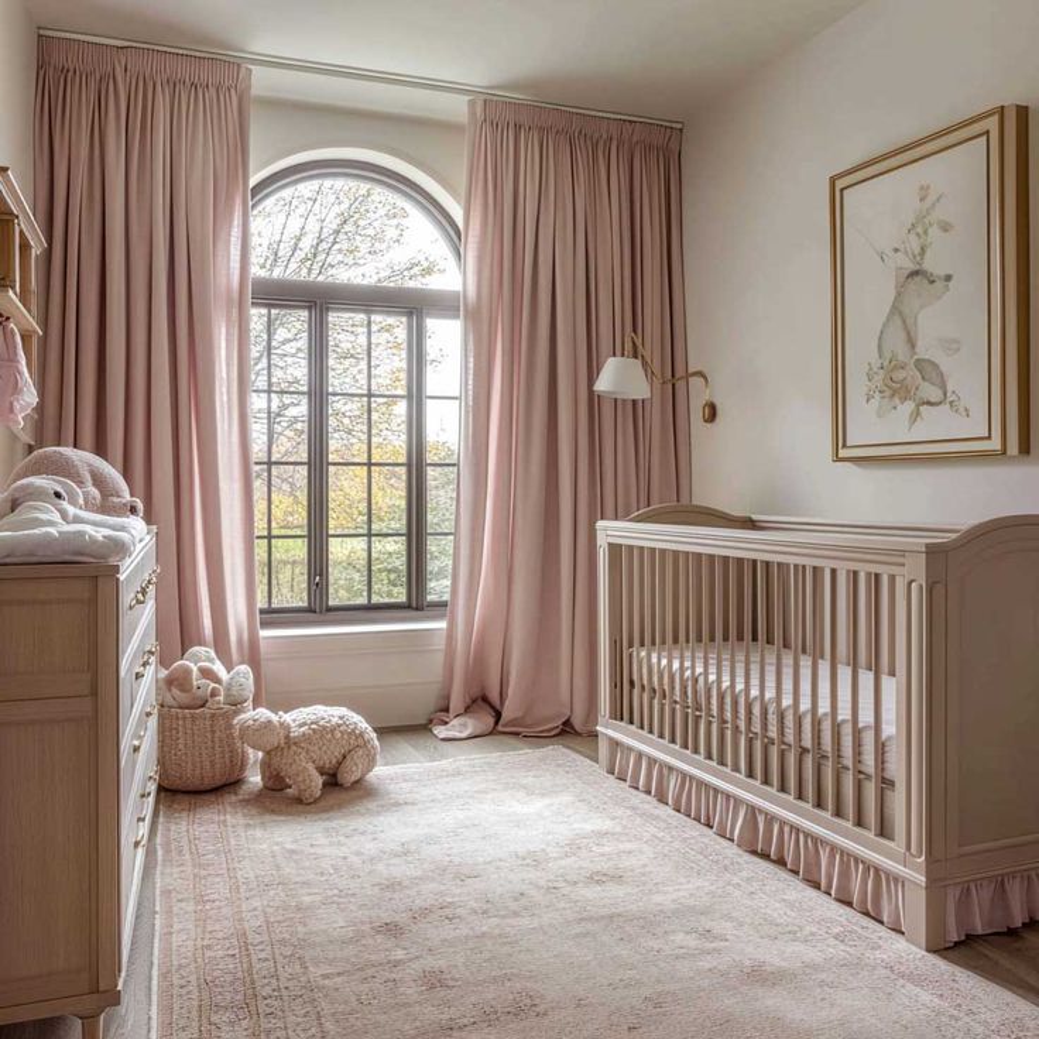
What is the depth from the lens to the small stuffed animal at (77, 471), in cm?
250.8
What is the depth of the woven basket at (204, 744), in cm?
304.7
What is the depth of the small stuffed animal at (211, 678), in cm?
308.8
